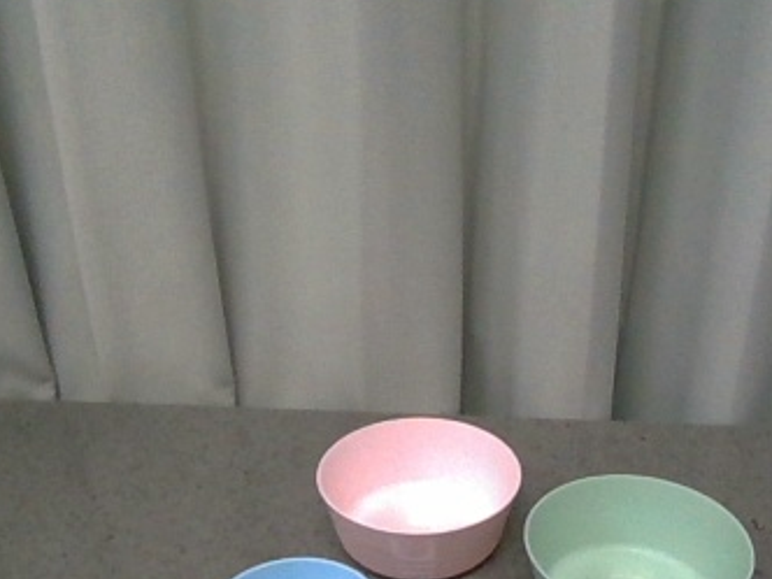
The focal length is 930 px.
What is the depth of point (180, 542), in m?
0.570
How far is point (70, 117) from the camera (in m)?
0.588
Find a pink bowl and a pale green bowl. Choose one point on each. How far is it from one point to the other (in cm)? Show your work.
Pink bowl: at (415, 491), depth ≈ 60.7 cm
Pale green bowl: at (642, 563), depth ≈ 54.1 cm
Difference across the image ≈ 13.9 cm
Depth difference = 60.7 - 54.1 = 6.6 cm
Straight-line distance = √(difference across the image² + depth difference²) = √(13.9² + 6.6²) = 15.4 cm
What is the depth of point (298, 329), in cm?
69.0
